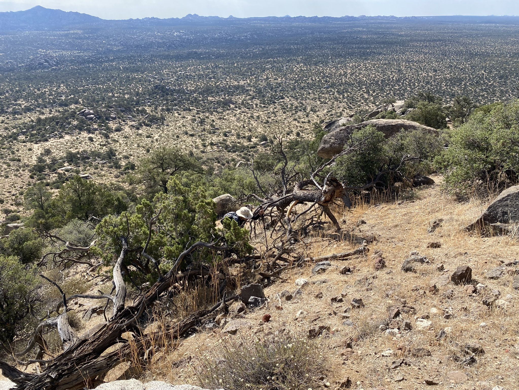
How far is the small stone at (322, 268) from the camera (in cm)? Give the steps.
Opposite edges: (311, 269), (331, 264)
Real size ≈ 32.6 cm
Size in the image = √((331 - 311)² + (269 - 264)²) = 21 px
Focal length ≈ 340 px
Distance = focal length × real size / size in the image = 340 × 32.6 / 21 = 527.8 cm
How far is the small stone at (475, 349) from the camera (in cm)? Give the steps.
Opposite edges: (464, 348), (483, 348)
Real size ≈ 16.5 cm
Size in the image = 483 - 464 = 19 px
Distance = focal length × real size / size in the image = 340 × 16.5 / 19 = 295.3 cm
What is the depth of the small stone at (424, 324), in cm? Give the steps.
Opposite edges: (415, 323), (431, 323)
Real size ≈ 16.3 cm
Size in the image = 431 - 415 = 16 px
Distance = focal length × real size / size in the image = 340 × 16.3 / 16 = 346.4 cm
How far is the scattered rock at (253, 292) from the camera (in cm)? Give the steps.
Opposite edges: (240, 296), (262, 289)
Real size ≈ 34.0 cm
Size in the image = √((262 - 240)² + (296 - 289)²) = 23 px
Distance = focal length × real size / size in the image = 340 × 34.0 / 23 = 502.6 cm
